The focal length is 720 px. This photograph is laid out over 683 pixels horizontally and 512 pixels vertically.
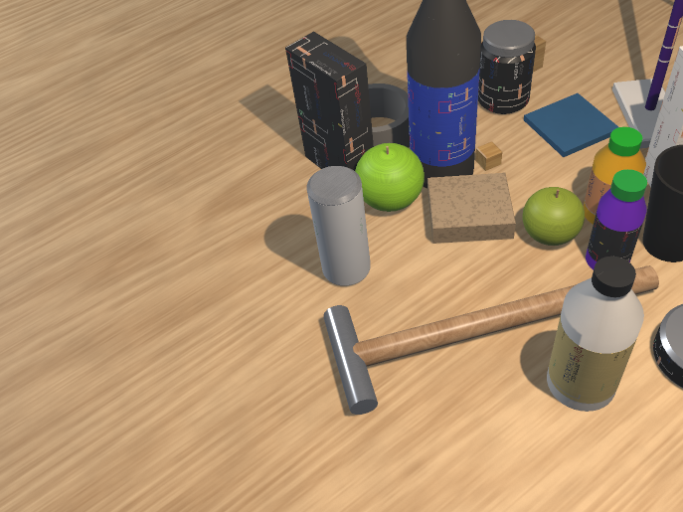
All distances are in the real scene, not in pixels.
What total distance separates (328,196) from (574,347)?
255mm

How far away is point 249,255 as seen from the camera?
2.671ft

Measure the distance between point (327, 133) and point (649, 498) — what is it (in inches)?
19.24

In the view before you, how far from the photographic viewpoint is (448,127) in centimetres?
77.3

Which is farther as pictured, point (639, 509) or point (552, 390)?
point (552, 390)

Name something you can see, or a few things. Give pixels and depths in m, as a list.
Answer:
- box [330, 101]: 0.771 m
- bottle [618, 218]: 0.684 m
- hammer [436, 335]: 0.694 m
- cup [681, 211]: 0.683 m

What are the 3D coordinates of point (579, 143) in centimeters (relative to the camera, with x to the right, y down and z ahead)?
(28.5, -13.5, 86.2)

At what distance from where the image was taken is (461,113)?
763mm

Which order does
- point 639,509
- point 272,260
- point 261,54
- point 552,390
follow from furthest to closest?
point 261,54, point 272,260, point 552,390, point 639,509

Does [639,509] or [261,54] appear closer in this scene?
[639,509]

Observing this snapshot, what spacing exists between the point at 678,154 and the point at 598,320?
250mm

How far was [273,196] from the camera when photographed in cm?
87.0

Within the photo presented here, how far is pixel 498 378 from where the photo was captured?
0.684 metres

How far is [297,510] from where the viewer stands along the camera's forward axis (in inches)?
24.51

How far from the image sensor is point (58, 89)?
1.059m

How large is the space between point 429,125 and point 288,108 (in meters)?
0.268

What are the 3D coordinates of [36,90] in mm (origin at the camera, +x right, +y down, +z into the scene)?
(-458, -248, 1063)

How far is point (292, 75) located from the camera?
31.76 inches
